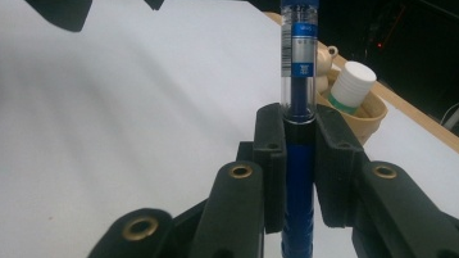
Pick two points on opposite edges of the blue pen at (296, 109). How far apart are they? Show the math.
Physical span: about 1.0 cm
Endpoints: (282, 109), (314, 109)
Span in the image = 314 - 282 = 32 px
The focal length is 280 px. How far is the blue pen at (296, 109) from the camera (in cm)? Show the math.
Distance = focal length * physical span / span in the image = 280 * 1.0 / 32 = 8.8 cm
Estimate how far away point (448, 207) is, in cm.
27.6
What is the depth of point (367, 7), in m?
1.43
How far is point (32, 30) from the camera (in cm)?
30.4
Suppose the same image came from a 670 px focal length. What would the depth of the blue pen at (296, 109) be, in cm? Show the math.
Distance = focal length * physical span / span in the image = 670 * 1.0 / 32 = 20.9 cm
